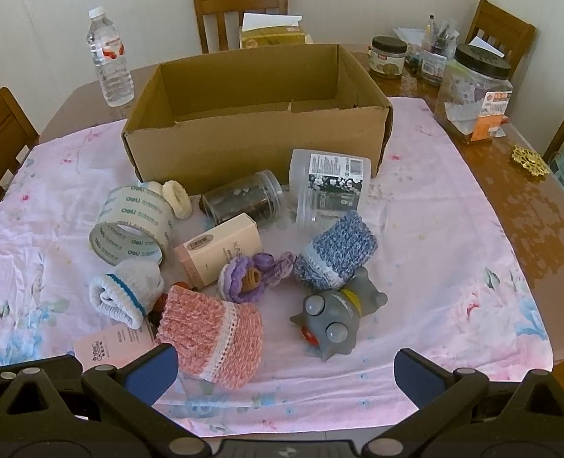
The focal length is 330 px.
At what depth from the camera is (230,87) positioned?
20.27 inches

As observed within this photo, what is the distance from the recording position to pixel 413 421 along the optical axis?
0.059 metres

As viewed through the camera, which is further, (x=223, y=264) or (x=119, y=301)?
(x=223, y=264)

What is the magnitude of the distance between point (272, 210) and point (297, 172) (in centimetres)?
4.7

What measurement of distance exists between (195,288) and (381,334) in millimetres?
175

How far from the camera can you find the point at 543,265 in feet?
1.054

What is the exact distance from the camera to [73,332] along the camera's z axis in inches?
11.40

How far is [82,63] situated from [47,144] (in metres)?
1.027

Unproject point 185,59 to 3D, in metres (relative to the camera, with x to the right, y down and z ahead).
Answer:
(-0.149, -0.268, 0.464)

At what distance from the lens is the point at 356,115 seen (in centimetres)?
33.8

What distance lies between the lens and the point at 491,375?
9.62 inches

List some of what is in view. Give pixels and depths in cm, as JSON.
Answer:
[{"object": "floral pink cloth", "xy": [457, 277], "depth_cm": 31.5}]

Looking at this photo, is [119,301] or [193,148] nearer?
[119,301]

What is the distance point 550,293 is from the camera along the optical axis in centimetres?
29.7

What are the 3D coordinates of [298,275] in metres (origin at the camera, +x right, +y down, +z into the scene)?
(0.014, 0.040, 0.291)

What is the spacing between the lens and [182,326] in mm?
234

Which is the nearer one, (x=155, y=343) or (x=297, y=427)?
(x=297, y=427)

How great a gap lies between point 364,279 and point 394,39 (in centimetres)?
57.6
